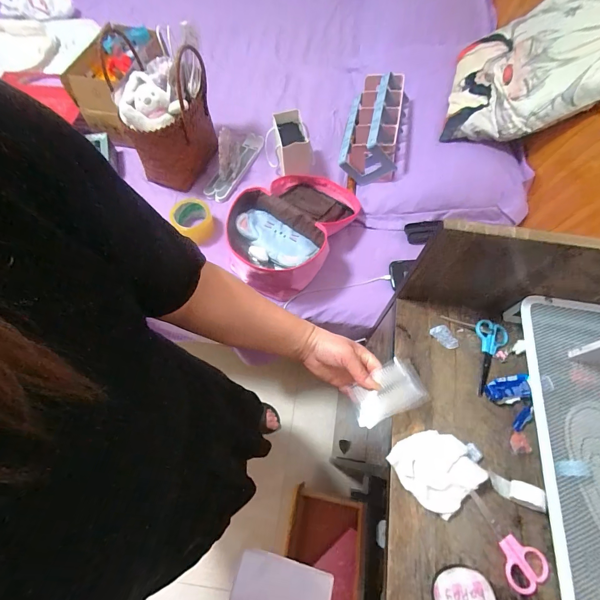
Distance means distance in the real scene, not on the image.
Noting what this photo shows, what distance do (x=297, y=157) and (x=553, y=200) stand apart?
650 millimetres

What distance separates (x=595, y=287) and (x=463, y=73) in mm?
771

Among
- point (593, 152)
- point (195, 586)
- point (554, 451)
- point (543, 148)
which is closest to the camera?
point (554, 451)

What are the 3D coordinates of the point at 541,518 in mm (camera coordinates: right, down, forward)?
(304, 275, 405)

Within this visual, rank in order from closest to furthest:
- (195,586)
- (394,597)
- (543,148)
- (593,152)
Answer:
(394,597), (593,152), (543,148), (195,586)

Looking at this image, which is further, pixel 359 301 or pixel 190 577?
pixel 190 577

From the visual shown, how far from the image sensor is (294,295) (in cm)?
76.7

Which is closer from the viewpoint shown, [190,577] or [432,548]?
[432,548]

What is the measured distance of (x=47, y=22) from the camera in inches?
46.73

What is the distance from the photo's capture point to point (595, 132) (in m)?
0.651

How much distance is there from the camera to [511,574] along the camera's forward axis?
37.6 cm

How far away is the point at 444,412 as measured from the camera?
1.501ft

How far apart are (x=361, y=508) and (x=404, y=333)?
2.230 ft

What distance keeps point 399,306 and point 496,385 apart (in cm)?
17.6

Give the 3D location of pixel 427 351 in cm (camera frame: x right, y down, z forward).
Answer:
(19.5, 7.9, 49.4)

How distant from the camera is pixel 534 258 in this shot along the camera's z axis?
390 mm

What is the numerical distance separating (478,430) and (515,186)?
644 millimetres

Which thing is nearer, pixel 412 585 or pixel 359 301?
pixel 412 585

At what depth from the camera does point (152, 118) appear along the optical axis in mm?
737

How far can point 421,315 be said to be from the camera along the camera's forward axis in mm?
528

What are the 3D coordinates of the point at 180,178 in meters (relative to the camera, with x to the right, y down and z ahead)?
(-0.326, -0.331, 0.878)

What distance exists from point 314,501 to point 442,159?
104.3cm

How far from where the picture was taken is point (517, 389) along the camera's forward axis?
1.511 feet
